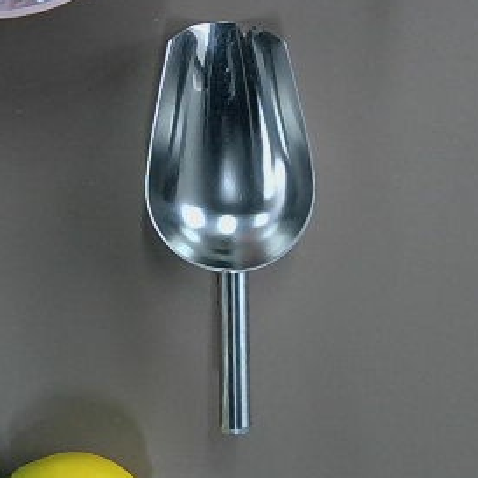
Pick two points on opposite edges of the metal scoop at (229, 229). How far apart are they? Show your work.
Real span ≈ 23.8 cm
Endpoints: (229, 23), (229, 433)
Apparent span = 433 - 23 = 410 px
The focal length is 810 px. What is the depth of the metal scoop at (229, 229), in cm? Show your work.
Depth = focal length × real span / apparent span = 810 × 23.8 / 410 = 47.0 cm
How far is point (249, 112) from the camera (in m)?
0.472
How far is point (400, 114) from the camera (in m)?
0.504
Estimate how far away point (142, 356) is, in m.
0.512
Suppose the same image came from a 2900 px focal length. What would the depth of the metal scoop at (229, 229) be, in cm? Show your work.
Depth = focal length × real span / apparent span = 2900 × 23.8 / 410 = 168.3 cm
